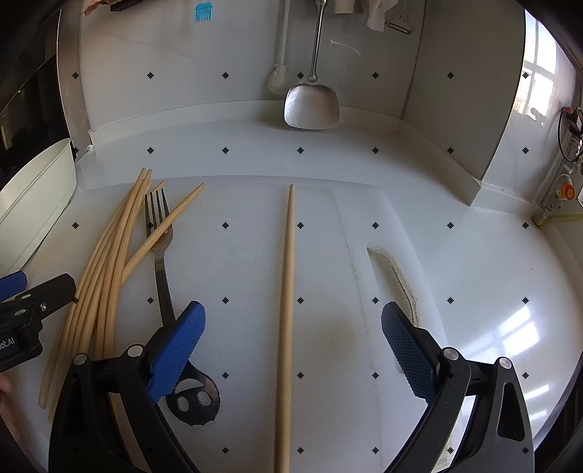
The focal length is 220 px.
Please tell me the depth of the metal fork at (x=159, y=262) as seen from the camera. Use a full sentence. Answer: The metal fork at (x=159, y=262) lies at roughly 13.8 cm from the camera.
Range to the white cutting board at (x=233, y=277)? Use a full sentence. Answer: The distance between the lens and the white cutting board at (x=233, y=277) is 13.9 cm.
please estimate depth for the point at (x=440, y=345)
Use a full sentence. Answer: The depth of the point at (x=440, y=345) is 11.6 cm.
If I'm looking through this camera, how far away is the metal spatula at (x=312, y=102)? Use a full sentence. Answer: From where the picture was taken, the metal spatula at (x=312, y=102) is about 31.5 cm away.
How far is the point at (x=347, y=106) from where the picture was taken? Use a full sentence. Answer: In this image, the depth of the point at (x=347, y=106) is roughly 39.3 cm.
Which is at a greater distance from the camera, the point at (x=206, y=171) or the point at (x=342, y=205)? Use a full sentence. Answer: Of the point at (x=206, y=171) and the point at (x=342, y=205), the more remote from the camera is the point at (x=206, y=171).
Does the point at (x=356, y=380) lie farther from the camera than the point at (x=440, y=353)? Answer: Yes.
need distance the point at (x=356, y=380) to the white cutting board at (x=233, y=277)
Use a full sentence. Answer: In the real scene, the point at (x=356, y=380) and the white cutting board at (x=233, y=277) are separated by 9.6 cm, point to point.
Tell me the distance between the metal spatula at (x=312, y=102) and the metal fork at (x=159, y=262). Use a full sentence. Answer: The Euclidean distance from the metal spatula at (x=312, y=102) to the metal fork at (x=159, y=262) measures 33.3 cm.
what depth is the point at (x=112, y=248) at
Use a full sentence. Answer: Measured from the camera, the point at (x=112, y=248) is 12.2 cm away.
